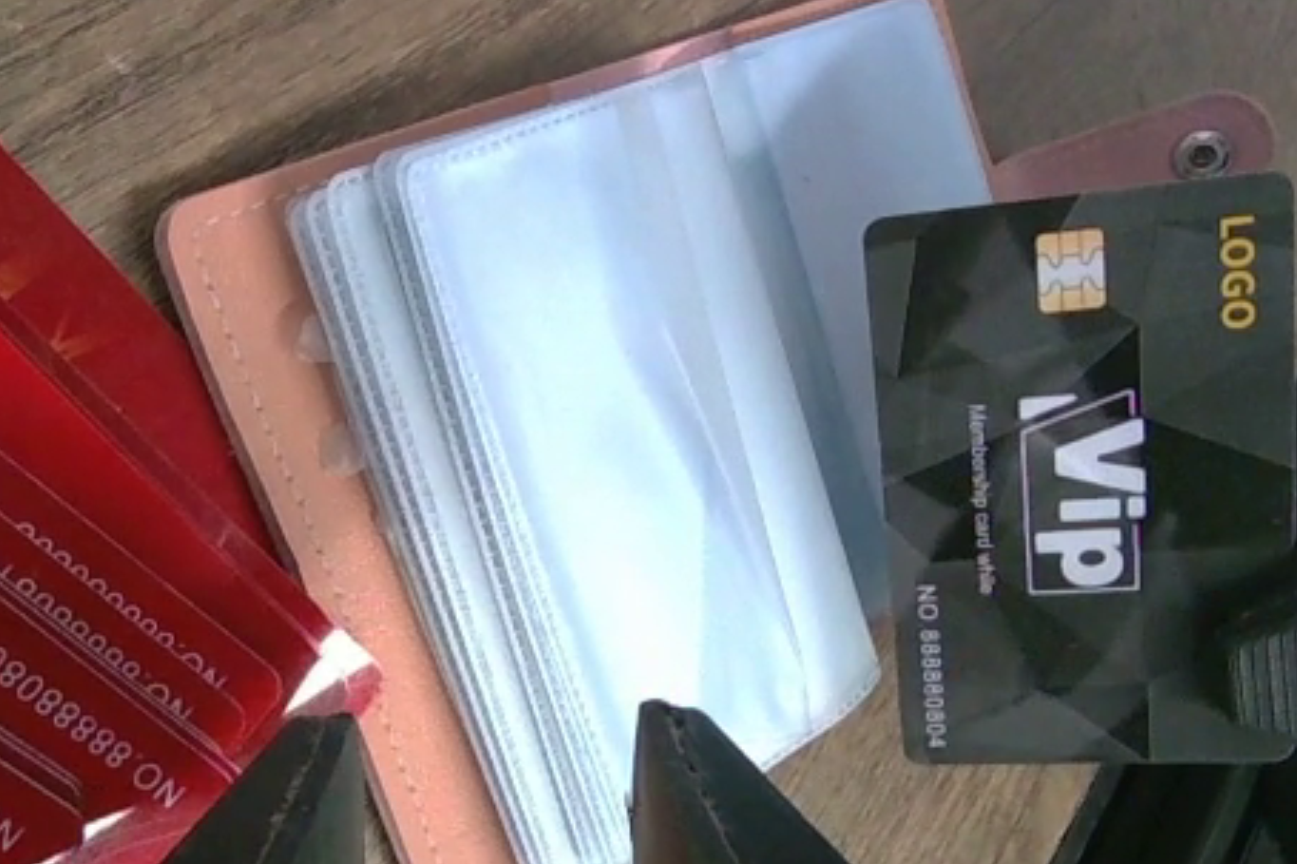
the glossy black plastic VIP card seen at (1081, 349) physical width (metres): 0.054
